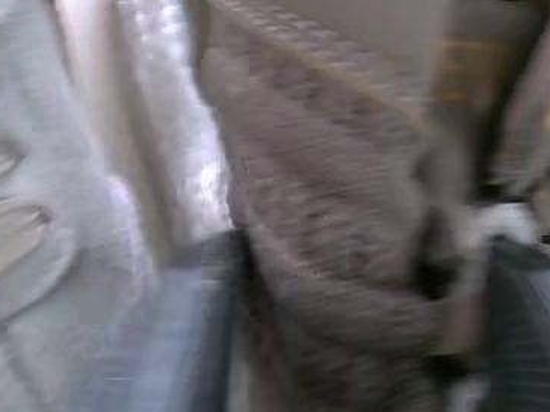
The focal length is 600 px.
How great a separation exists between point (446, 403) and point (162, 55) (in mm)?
84

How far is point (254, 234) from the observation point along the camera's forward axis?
8.3 cm

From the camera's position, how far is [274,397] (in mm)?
84

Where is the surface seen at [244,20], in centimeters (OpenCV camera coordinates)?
(-0.4, -2.4, 7.7)

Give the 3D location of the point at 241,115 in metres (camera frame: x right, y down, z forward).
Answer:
(-0.005, -0.012, 0.080)

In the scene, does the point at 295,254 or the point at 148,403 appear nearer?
the point at 148,403

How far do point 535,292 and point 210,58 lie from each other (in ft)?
0.174

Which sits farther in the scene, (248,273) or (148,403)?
(248,273)

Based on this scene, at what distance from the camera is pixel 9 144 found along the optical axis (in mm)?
91

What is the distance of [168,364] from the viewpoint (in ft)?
0.213

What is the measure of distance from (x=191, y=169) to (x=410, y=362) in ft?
0.189

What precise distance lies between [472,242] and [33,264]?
6.6 cm

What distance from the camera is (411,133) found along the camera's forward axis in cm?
8.2

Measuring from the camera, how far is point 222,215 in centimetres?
11.0

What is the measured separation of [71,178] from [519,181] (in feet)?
0.225

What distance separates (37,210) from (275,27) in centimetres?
4.5

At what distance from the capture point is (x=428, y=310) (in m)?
0.080

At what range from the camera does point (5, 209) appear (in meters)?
0.089

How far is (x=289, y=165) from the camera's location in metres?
0.079

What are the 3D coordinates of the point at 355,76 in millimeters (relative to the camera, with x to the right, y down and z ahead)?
(11, -17, 77)
